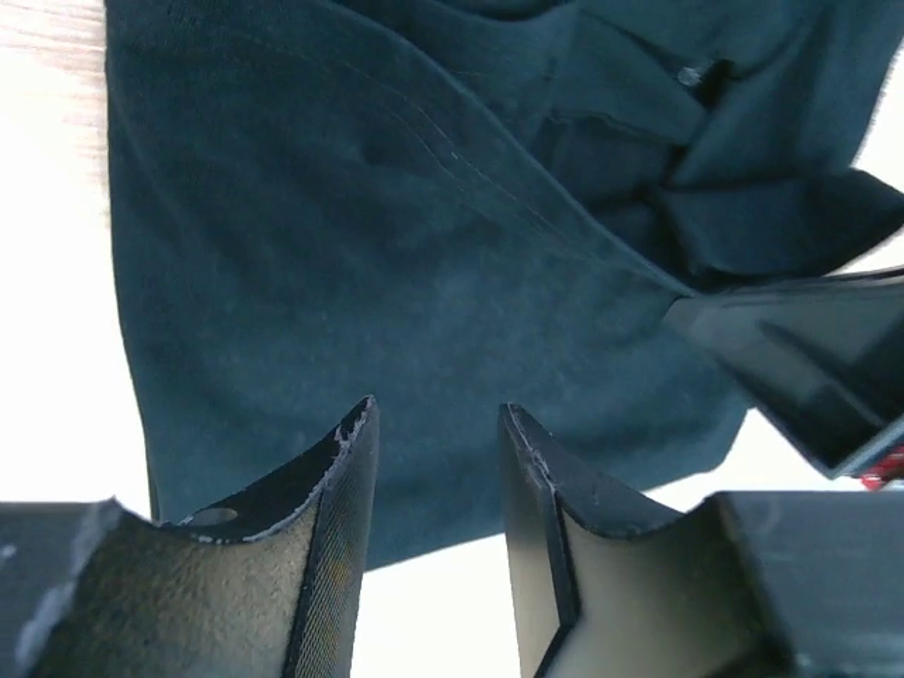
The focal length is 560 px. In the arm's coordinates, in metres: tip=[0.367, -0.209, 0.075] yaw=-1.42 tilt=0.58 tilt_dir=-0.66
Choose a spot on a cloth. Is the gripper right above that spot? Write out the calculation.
Cloth: pixel (438, 208)
Spot straight below the gripper: (380, 335)
Offset right in the picture ≈ 0.021 m
Offset up in the picture ≈ 0.041 m
Picture right, in the arm's axes = (cos(yaw), sin(yaw)) = (cos(-1.42), sin(-1.42)) = (0.150, -0.989)
Picture up, in the arm's axes = (-sin(yaw), cos(yaw)) = (0.989, 0.150)
Move = offset right × picture right + offset up × picture up = 0.021 × (0.150, -0.989) + 0.041 × (0.989, 0.150) = (0.044, -0.015) m
Target = tip + move = (0.367, -0.209) + (0.044, -0.015) = (0.411, -0.224) m
Length of the move = √(0.044² + (-0.015)²) = 0.046 m
Lined up (within 0.02 m)? 0.046 ≥ 0.02, so no
